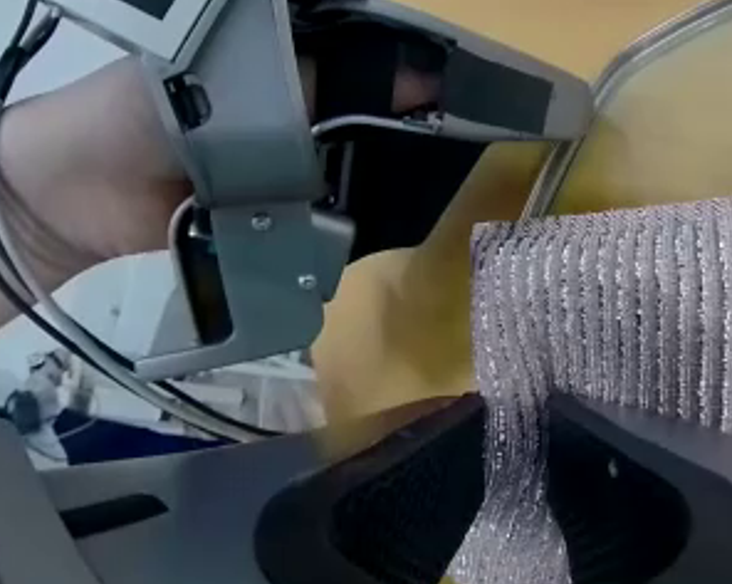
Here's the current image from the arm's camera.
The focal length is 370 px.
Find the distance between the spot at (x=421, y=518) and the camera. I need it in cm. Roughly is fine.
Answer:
9 centimetres
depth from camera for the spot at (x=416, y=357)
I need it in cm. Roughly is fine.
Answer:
20 centimetres
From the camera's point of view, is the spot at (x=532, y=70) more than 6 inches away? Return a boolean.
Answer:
false
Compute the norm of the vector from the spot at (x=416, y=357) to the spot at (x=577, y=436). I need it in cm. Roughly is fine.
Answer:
12 centimetres
